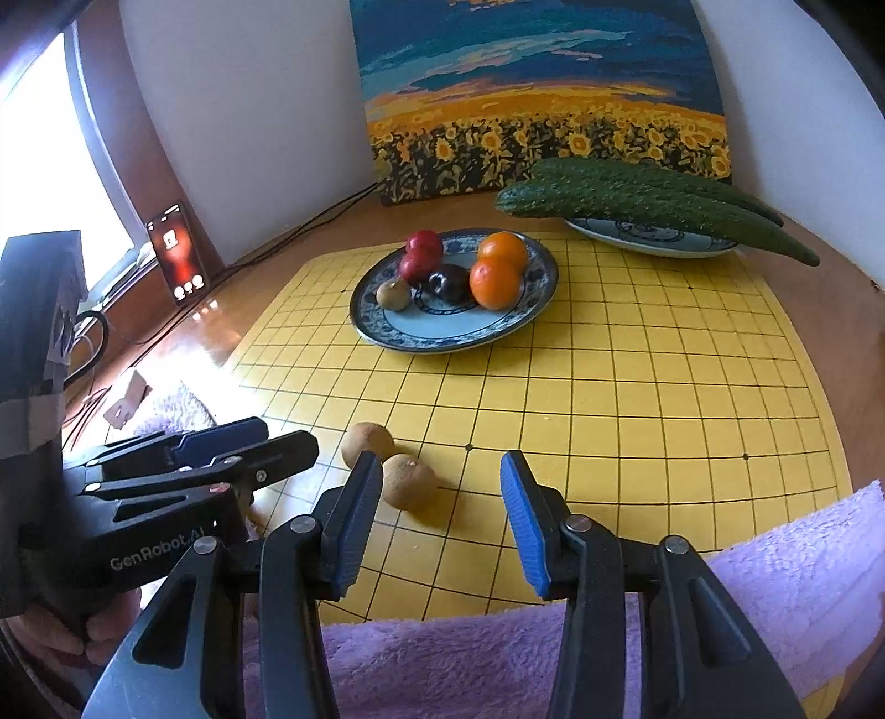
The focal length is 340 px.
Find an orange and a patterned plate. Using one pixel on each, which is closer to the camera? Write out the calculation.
Orange: pixel (496, 280), depth ≈ 19.5 cm
Patterned plate: pixel (431, 326), depth ≈ 21.8 cm
Compare the depths: 19.5 < 21.8
Closer to the camera: orange
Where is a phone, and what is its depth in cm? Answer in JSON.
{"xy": [182, 268], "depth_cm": 39.7}
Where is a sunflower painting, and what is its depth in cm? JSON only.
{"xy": [474, 90], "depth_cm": 31.8}
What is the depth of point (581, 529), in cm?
7.3
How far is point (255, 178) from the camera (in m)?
0.415
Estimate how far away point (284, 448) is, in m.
0.135
